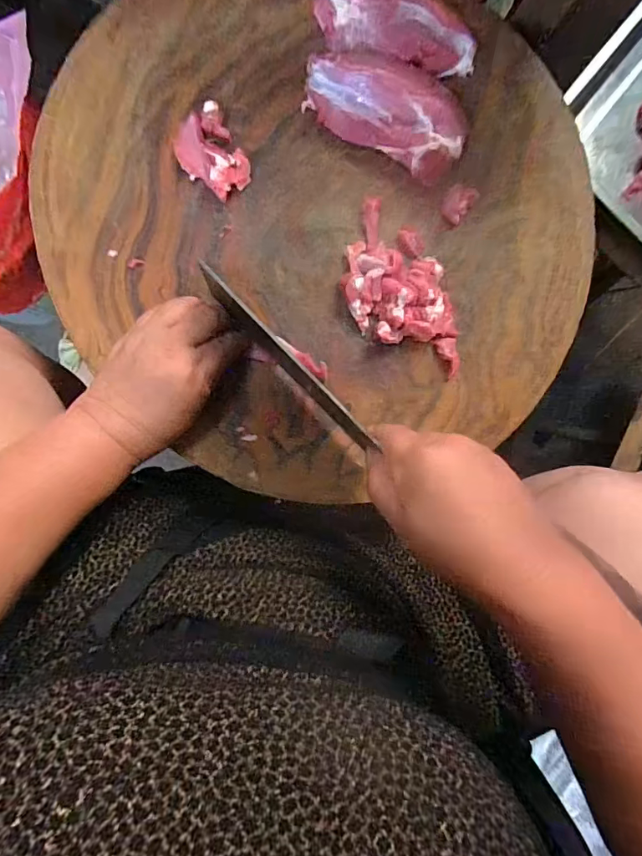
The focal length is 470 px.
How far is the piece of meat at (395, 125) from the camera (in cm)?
38.4
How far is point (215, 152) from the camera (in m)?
0.36
